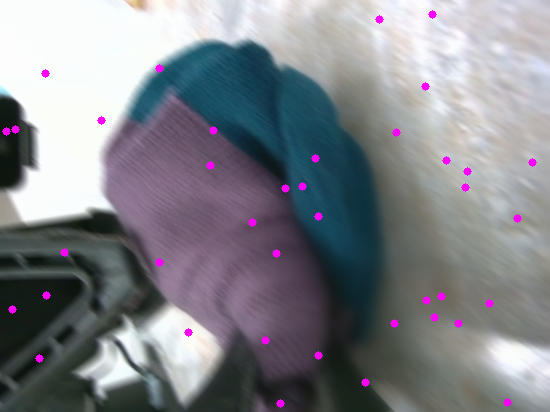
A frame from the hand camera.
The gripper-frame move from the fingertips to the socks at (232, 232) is 14 millimetres to the left, 30 millimetres up and 3 millimetres forward.
